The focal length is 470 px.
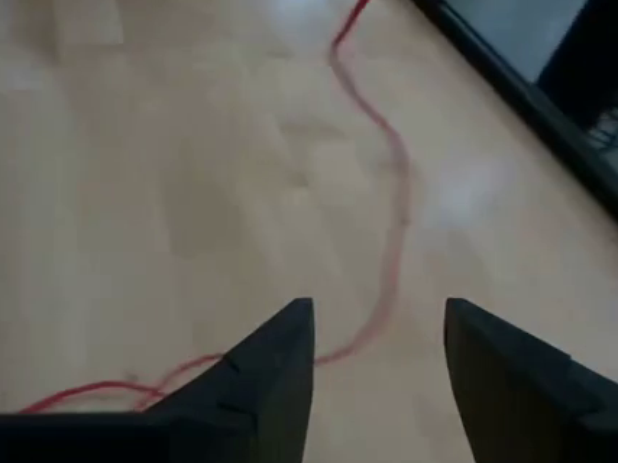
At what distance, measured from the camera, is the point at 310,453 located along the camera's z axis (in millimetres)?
193

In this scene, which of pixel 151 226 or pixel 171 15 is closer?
pixel 151 226

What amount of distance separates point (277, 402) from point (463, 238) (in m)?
0.246

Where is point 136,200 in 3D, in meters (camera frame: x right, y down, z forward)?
(-0.094, -0.017, 0.264)

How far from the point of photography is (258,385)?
65mm

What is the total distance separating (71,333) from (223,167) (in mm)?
129

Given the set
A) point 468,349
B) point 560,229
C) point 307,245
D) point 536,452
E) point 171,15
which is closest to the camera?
point 536,452

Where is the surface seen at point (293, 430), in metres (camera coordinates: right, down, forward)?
(-0.003, 0.034, 0.080)

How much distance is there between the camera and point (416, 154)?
1.105ft

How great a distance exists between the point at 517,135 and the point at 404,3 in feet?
0.723

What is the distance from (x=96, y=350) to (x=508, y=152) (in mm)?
313

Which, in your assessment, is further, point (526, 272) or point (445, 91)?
point (445, 91)

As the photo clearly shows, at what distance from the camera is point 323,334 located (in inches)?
9.04

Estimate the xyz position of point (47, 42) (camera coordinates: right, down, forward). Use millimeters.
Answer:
(-185, -134, 343)

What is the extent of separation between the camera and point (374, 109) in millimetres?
364

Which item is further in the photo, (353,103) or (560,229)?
(353,103)

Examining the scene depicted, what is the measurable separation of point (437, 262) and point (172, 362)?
0.155 metres

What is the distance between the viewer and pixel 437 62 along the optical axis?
17.06 inches

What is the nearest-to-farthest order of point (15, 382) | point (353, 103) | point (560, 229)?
point (15, 382), point (560, 229), point (353, 103)

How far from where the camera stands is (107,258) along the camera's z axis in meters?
0.237

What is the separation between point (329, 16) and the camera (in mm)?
450

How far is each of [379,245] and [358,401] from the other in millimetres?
95

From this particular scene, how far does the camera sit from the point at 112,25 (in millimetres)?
373
